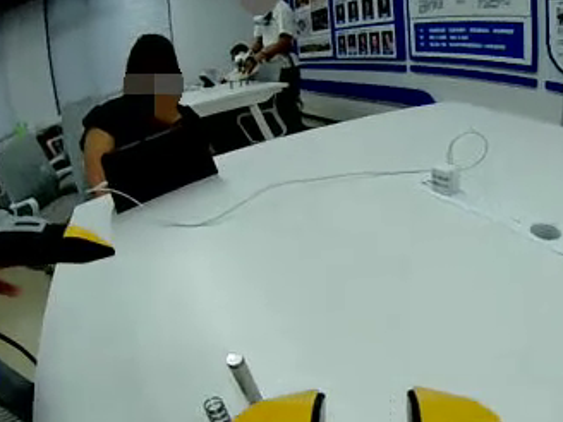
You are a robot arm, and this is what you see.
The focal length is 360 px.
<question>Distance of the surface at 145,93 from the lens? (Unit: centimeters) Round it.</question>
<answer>106</answer>
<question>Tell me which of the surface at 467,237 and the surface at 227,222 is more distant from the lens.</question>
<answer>surface at 227,222</answer>
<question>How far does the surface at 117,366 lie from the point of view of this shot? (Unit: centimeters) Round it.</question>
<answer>30</answer>
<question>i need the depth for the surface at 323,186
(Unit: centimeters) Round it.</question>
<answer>59</answer>
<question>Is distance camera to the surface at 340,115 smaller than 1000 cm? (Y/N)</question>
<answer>Y.</answer>
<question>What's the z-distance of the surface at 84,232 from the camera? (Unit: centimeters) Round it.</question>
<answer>27</answer>
